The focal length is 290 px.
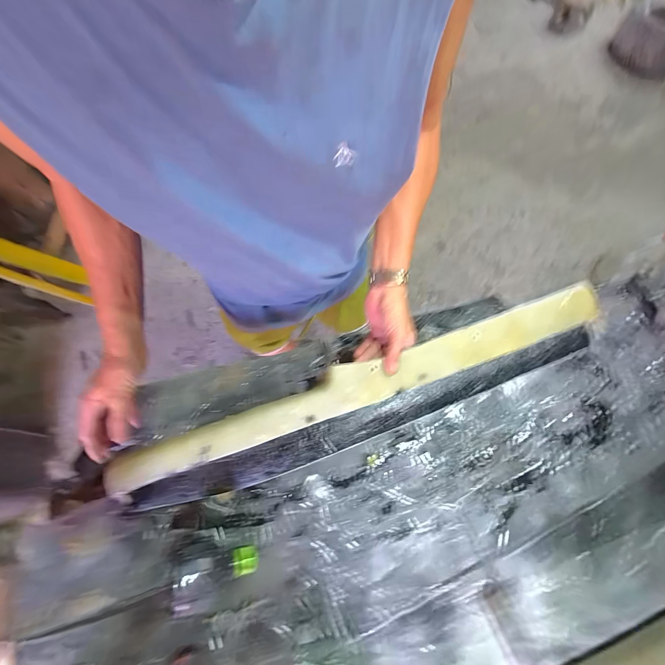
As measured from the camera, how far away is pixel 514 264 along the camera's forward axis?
1505 mm

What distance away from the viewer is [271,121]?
0.214 m

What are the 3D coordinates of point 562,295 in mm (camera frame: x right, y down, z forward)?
(382, -61, 490)

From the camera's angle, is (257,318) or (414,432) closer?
(414,432)

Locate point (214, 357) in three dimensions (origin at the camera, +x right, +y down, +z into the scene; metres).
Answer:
(-0.560, 0.119, 1.404)

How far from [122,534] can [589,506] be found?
695 millimetres

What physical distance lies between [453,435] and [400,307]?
9.67 inches

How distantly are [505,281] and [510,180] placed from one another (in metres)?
0.887

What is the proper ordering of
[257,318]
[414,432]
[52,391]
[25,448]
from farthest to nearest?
[52,391] → [25,448] → [257,318] → [414,432]

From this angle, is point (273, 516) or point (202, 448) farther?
point (273, 516)

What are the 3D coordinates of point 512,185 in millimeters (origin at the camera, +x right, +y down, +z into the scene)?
(1135, -926, 1861)

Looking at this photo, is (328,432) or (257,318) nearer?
(328,432)

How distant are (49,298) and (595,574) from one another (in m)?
2.067

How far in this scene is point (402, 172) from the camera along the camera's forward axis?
27.7 centimetres

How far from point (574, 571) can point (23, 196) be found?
7.999 ft

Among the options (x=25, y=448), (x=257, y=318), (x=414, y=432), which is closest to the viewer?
(x=414, y=432)

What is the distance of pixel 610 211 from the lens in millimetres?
1549

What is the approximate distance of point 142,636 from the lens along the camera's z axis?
0.373 metres

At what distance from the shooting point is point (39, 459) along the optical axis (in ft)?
3.809

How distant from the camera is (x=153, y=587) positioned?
1.281ft

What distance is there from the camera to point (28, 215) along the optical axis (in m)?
1.575

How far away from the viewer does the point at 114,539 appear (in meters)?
0.410

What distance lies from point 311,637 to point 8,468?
131.8cm
